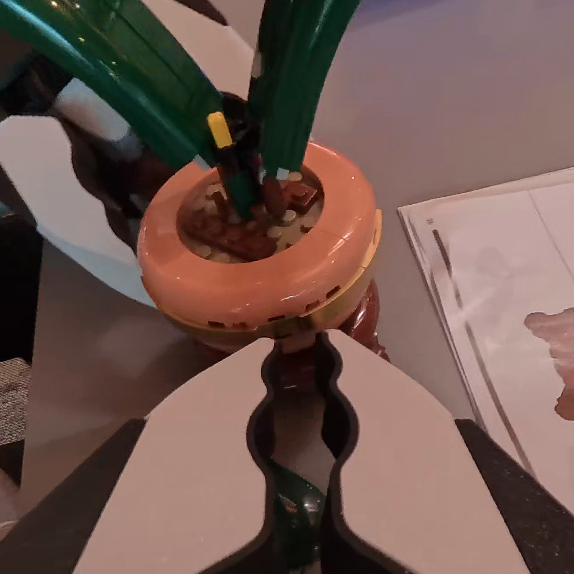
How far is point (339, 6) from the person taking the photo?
0.115 m

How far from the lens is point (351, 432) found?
3.41 inches

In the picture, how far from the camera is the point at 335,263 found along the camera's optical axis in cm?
13.8

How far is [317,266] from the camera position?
0.448 ft

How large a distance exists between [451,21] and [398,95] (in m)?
0.085

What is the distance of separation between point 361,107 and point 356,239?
19.4 centimetres

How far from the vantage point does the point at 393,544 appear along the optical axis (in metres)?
0.063

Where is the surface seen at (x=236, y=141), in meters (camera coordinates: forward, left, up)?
(0.139, 0.013, 0.037)

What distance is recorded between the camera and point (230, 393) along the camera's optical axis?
0.099 metres

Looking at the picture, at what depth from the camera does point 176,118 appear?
0.416 feet

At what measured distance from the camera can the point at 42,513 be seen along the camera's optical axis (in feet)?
0.230

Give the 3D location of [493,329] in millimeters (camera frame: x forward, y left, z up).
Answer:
(192, -87, -19)

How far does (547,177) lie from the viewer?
0.795 ft

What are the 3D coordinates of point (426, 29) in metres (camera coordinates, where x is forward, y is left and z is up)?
(0.353, -0.096, 0.167)
